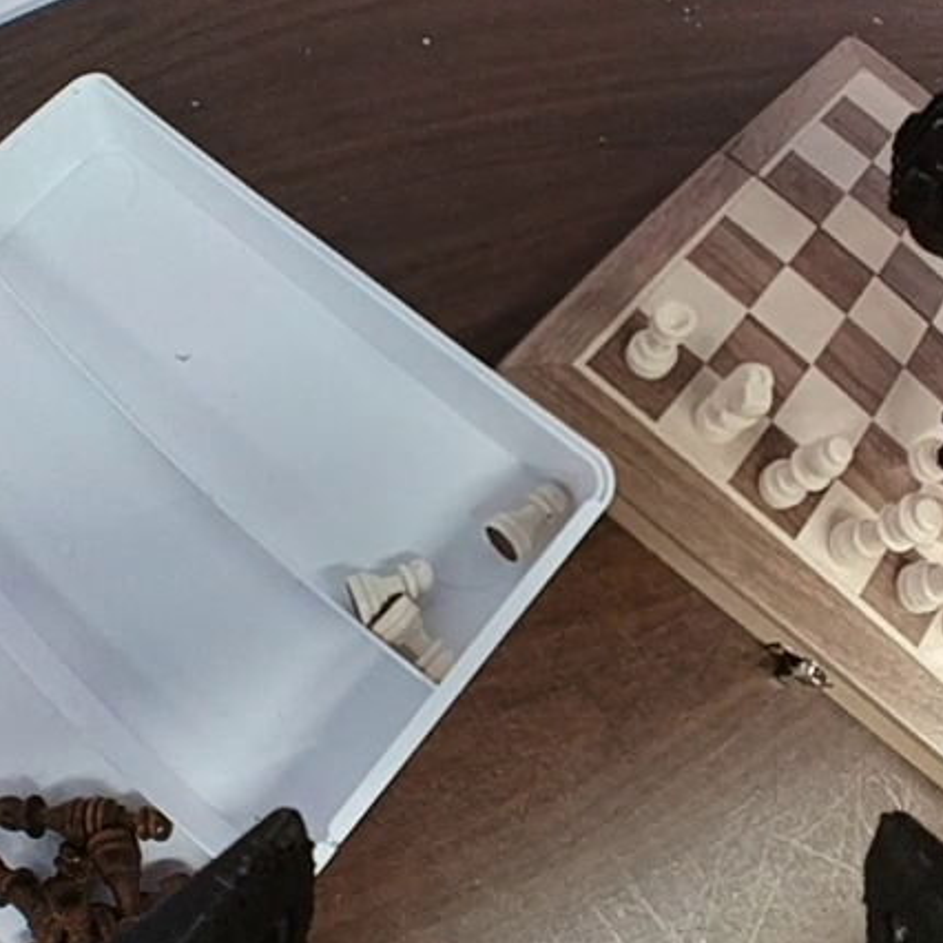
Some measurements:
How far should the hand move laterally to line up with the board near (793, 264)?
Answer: right by 7.8 cm
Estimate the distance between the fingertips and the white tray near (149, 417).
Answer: 22.0 cm
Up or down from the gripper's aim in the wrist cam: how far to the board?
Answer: up by 4.8 cm
